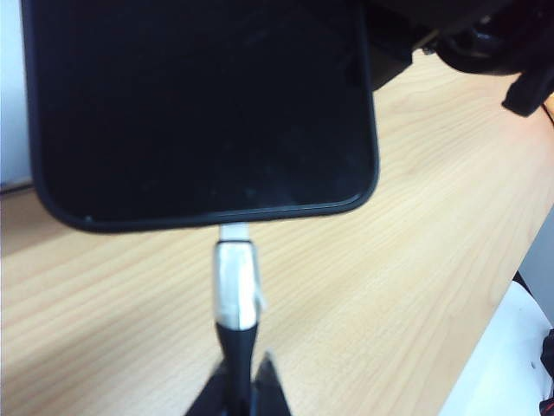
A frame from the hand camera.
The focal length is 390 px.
How far does the camera sit from the black phone at x=203, y=104? Report lengths in inches. Round it. Digits only. 4
Find the real distance, not the image one, between the table at x=389, y=261 and the charging port at x=234, y=218. Report lengths in inches. Round it. Digits only. 8
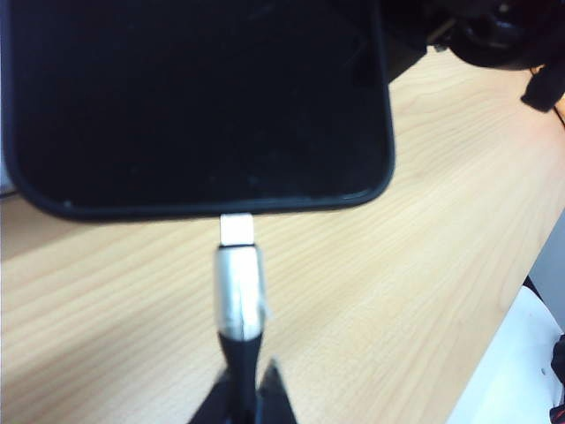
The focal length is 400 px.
How far does the camera sit from the spot at x=432, y=249? Report lengths in inches. Round it. Digits only. 12
Find the real distance, not the image one, between the spot at x=77, y=309 and the spot at x=11, y=128. Report lengths in inches. Round it. Digits only. 4
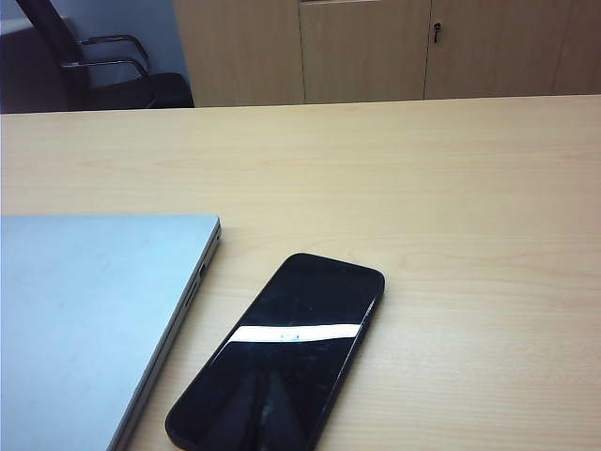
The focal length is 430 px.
How far does the camera sit from the phone at x=283, y=352? Report lengths in inches. Round it. Digits only. 10
Find the real distance, not the image one, between the spot at x=371, y=32 and the phone at x=283, y=352. Report lengths in inches. Round it. Digits only. 67
